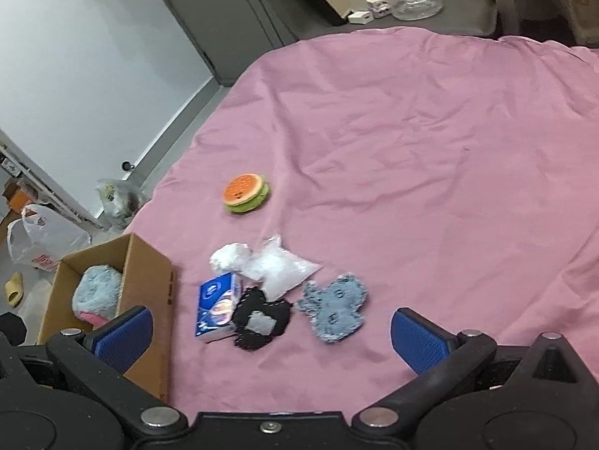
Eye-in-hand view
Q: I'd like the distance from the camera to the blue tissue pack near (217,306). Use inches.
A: 15.4 in from the camera.
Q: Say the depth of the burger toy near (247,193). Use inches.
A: Estimated at 18.5 in.
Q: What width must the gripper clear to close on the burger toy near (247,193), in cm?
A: 6.3 cm, roughly.
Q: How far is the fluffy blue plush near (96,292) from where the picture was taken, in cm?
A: About 42.7 cm from the camera.
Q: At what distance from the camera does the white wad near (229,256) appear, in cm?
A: Roughly 41.3 cm.
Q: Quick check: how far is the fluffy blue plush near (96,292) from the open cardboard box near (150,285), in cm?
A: Estimated: 8.3 cm.
